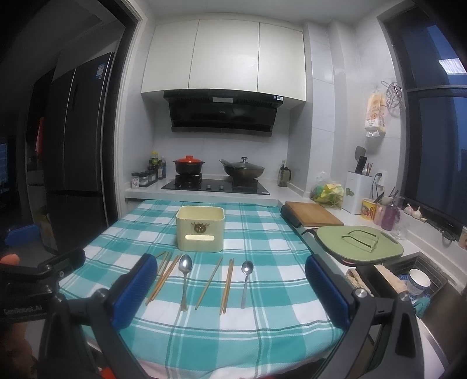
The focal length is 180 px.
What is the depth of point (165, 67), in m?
1.02
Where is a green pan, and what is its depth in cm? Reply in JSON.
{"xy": [354, 245], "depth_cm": 51.5}
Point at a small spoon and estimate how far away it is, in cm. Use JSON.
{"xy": [185, 263], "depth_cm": 49.5}
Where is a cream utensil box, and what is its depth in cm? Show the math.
Location: (200, 225)
Edge pixels: (176, 228), (224, 229)
Apparent span = √((224 - 176)² + (229 - 228)²) = 48 px
Actual span ≈ 15.9 cm
Depth = focal length × actual span / apparent span = 180 × 15.9 / 48 = 59.6 cm
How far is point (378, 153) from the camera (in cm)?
80.2
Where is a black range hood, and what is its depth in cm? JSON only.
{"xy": [226, 111], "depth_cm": 132.6}
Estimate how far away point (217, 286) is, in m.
0.44
